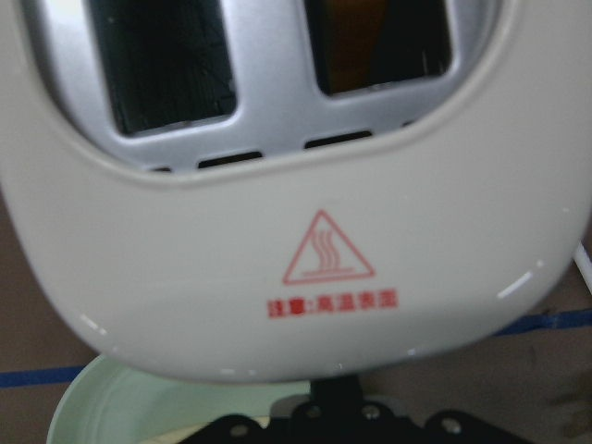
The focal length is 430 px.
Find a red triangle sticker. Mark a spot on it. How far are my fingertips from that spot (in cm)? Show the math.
Where the fingertips would meet: pixel (330, 379), depth ≈ 16.0 cm
Red triangle sticker: pixel (326, 258), depth ≈ 8.4 cm
Ahead = object depth - fingertip depth = 8.4 - 16.0 = -7.6 cm
Right of the fingertips ≈ -0.6 cm
Down from the fingertips ≈ -5.2 cm
Total distance = √(ahead² + right² + down²) = √((-7.6)² + (-0.6)² + (-5.2)²) = 9.2 cm
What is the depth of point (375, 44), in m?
0.095
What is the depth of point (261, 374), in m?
0.091
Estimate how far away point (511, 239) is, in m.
0.083
